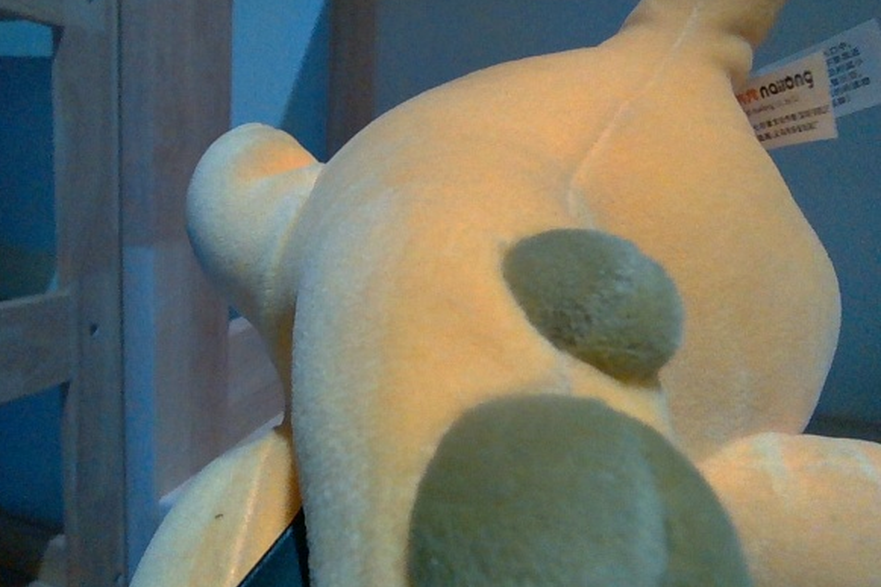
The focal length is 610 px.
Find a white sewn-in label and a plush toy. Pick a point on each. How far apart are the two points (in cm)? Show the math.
White sewn-in label: at (807, 88), depth ≈ 16.3 cm
Plush toy: at (548, 337), depth ≈ 6.7 cm
Offset across the image ≈ 11.0 cm
Depth offset = 16.3 - 6.7 = 9.6 cm
Straight-line distance = sqrt(offset across the image^2 + depth offset^2) = sqrt(11.0^2 + 9.6^2) = 14.6 cm
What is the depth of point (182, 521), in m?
0.105
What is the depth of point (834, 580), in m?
0.090
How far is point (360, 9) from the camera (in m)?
0.541
